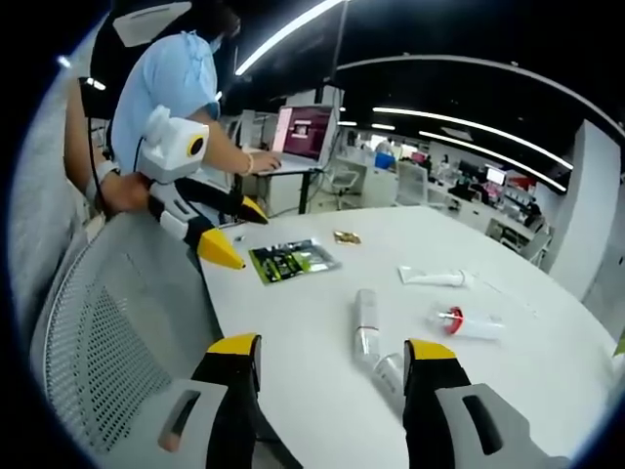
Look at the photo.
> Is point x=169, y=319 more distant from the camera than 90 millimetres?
Yes.
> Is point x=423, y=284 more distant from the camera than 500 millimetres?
No.
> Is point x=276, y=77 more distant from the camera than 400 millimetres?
Yes.
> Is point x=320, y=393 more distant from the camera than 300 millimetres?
No.
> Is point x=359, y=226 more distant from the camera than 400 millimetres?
Yes.
